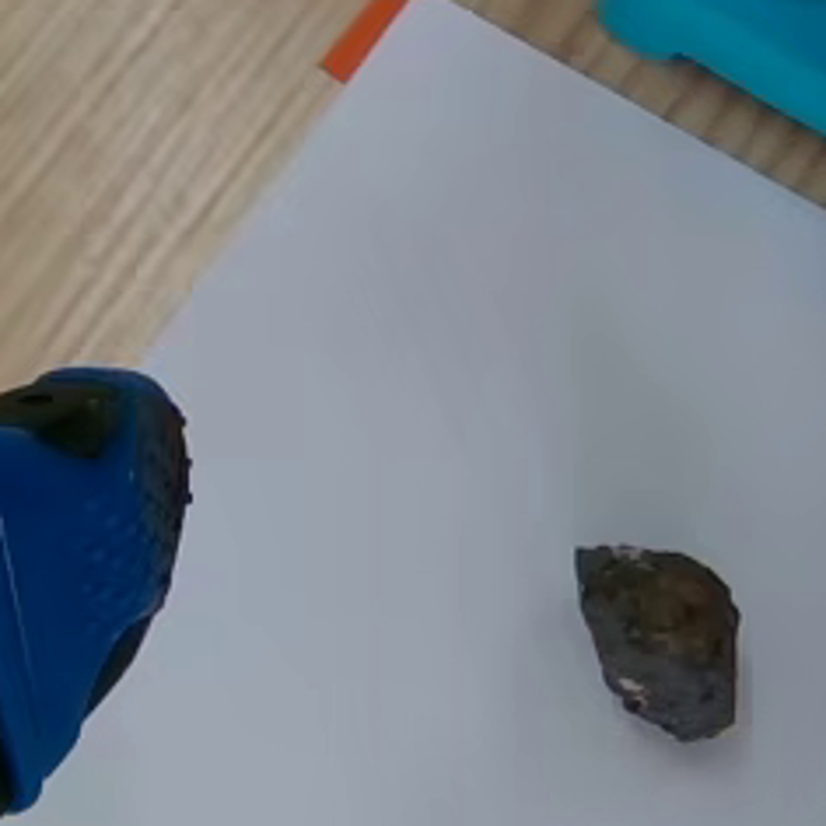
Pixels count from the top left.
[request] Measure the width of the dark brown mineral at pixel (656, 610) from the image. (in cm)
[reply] 1.8 centimetres
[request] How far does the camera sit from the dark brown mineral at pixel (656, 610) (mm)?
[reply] 173 millimetres
